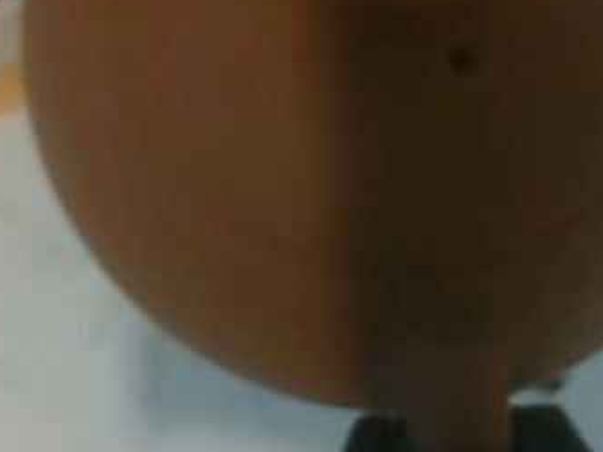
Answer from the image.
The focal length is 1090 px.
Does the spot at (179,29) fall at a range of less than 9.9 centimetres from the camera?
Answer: No.
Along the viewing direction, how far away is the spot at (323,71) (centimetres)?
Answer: The depth is 14.3 centimetres.
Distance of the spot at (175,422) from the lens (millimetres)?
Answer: Its depth is about 259 millimetres.
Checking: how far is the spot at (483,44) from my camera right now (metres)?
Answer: It's 0.145 metres away.
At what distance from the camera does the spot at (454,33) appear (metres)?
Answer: It's 0.145 metres away.
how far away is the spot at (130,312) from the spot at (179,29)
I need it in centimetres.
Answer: It comes to 12.8 centimetres.
